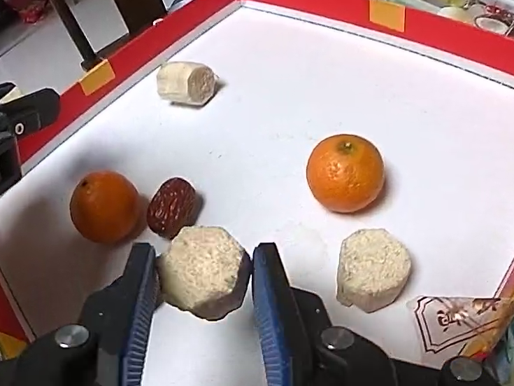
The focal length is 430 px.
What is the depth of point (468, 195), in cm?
15.7
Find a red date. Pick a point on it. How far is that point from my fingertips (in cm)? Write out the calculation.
Where the fingertips would meet: at (204, 267), depth ≈ 12.9 cm
Red date: at (173, 207), depth ≈ 18.7 cm
Forward = object depth − fingertip depth = 18.7 − 12.9 = 5.8 cm
Right of the fingertips ≈ -1.3 cm
Down from the fingertips ≈ -1.1 cm
Straight-line distance = √(forward² + right² + down²) = √(5.8² + (-1.3)² + (-1.1)²) = 6.0 cm
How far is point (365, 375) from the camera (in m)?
0.064
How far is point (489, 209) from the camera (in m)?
0.149
